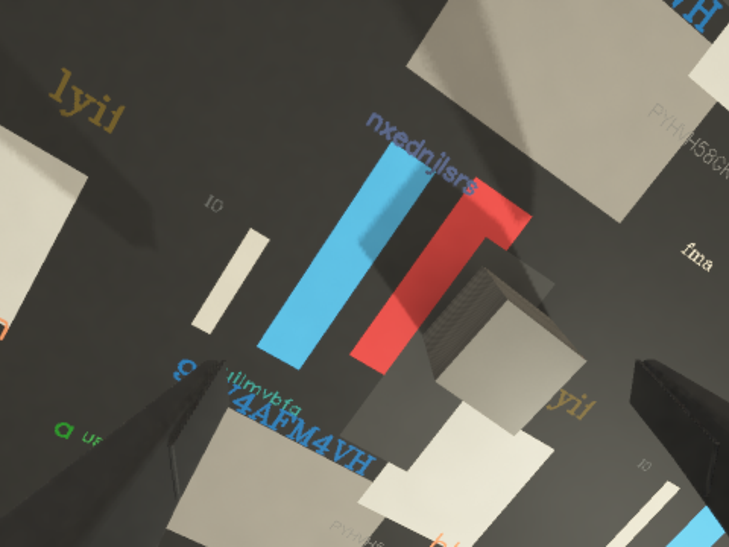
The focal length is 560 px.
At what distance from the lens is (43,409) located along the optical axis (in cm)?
16.6

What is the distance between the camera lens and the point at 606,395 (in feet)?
0.552

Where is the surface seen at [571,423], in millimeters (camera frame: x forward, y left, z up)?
(171, -65, -47)

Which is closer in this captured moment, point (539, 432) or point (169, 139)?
point (169, 139)

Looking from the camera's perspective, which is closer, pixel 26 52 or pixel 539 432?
pixel 26 52

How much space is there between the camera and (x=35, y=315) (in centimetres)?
15.7

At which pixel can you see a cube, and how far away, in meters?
(500, 353), 0.133 meters

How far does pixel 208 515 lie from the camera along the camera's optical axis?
7.04 inches

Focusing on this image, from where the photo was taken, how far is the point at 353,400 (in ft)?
0.547

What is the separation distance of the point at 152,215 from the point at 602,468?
0.510ft

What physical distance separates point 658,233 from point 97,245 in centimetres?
15.2

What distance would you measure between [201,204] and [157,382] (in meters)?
0.054

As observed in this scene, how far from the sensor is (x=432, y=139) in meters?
0.143

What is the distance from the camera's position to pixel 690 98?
14.1cm

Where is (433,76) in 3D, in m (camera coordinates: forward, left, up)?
(0.139, -0.017, 0.049)

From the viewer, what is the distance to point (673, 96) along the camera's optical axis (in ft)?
0.461

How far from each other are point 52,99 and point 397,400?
12.0 cm
